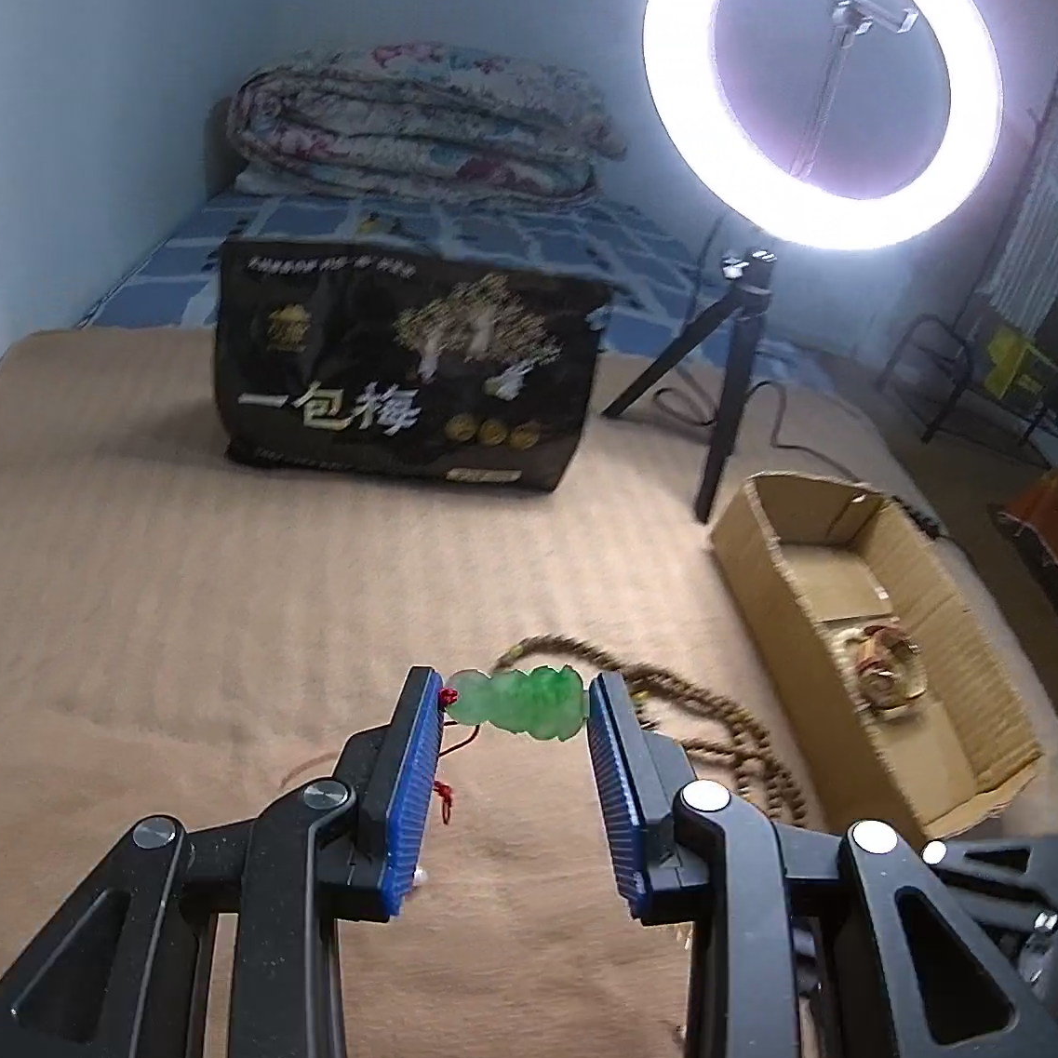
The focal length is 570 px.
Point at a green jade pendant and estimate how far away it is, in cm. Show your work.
Pixel: (542, 703)
Endpoints: (517, 670), (517, 732)
Span in pixels = 732 - 670 = 62 px
Real span ≈ 1.4 cm
Depth = focal length × real span / span in pixels = 570 × 1.4 / 62 = 12.9 cm
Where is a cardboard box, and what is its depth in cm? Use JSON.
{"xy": [816, 556], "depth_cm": 41.1}
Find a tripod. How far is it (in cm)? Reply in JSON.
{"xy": [749, 271], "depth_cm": 34.6}
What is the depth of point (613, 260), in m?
0.90
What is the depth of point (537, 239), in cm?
88.5
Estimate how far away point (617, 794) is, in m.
0.08
